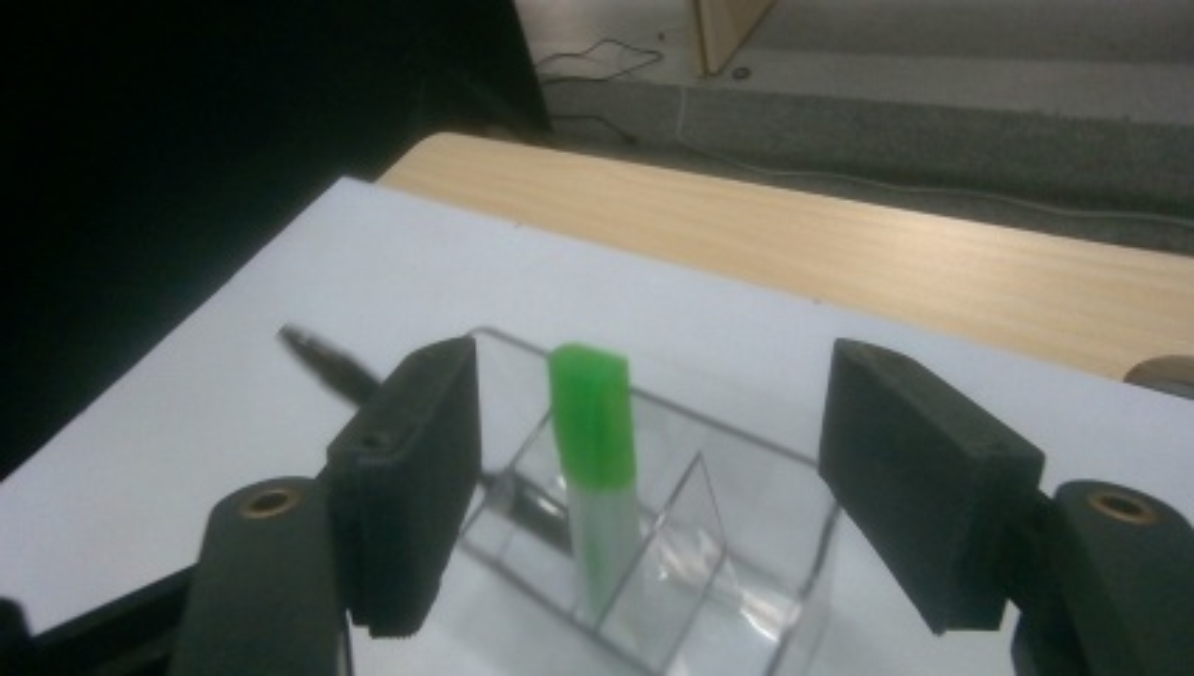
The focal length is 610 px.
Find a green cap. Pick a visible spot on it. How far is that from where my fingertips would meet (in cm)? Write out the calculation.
Where the fingertips would meet: pixel (644, 374), depth ≈ 11.2 cm
Green cap: pixel (589, 373), depth ≈ 16.6 cm
Forward = object depth - fingertip depth = 16.6 - 11.2 = 5.4 cm
Right of the fingertips ≈ -1.0 cm
Down from the fingertips ≈ 0.3 cm
Distance = √(forward² + right² + down²) = √(5.4² + (-1.0)² + 0.3²) = 5.5 cm
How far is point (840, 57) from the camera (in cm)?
163.7
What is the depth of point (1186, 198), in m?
1.094
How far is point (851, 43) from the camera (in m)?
1.666
